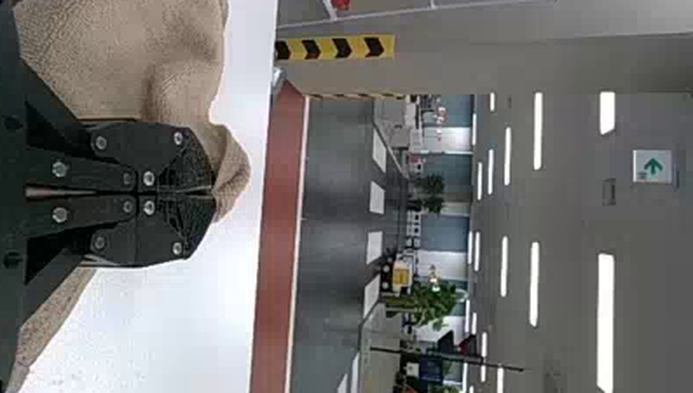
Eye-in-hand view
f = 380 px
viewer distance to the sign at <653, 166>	2.6 m
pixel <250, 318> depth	0.5 m
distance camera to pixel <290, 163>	3.0 m
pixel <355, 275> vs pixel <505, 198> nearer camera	pixel <355, 275>
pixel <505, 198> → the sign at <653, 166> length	6.0 m
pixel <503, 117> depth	9.1 m
